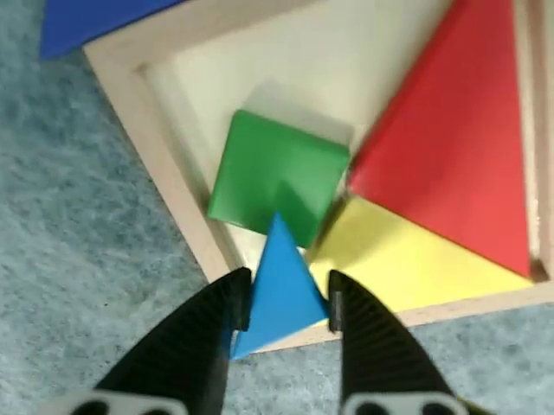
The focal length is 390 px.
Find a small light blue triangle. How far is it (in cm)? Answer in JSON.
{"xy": [282, 298], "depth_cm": 11.4}
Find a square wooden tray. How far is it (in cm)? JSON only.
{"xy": [168, 169], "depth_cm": 11.8}
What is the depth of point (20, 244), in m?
0.143
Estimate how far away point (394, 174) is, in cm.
11.4
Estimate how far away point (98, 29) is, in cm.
10.0
